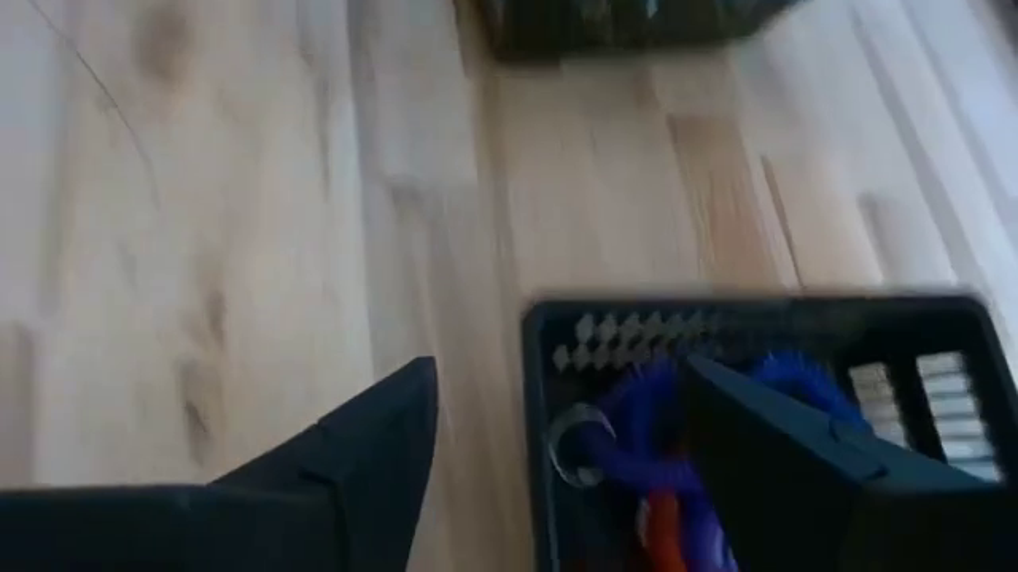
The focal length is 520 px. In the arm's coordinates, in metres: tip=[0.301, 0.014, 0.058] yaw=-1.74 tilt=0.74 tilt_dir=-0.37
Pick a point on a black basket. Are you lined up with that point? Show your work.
Black basket: at (916, 343)
Spot straight below the gripper: (512, 415)
Error right in the picture ≈ 0.142 m
Error up in the picture ≈ 0.024 m
Picture right, in the arm's axes = (cos(yaw), sin(yaw)) = (cos(-1.74), sin(-1.74)) = (-0.168, -0.986)
Picture up, in the arm's axes = (-sin(yaw), cos(yaw)) = (0.986, -0.168)
Move = error right × picture right + error up × picture up = 0.142 × (-0.168, -0.986) + 0.024 × (0.986, -0.168) = (0.000, -0.144) m
Goal = tip + move = (0.301, 0.014) + (0.000, -0.144) = (0.301, -0.130) m
Length of the move = √(0.000² + (-0.144)²) = 0.144 m
Lined up (within 0.02 m)? 0.144 ≥ 0.02, so no
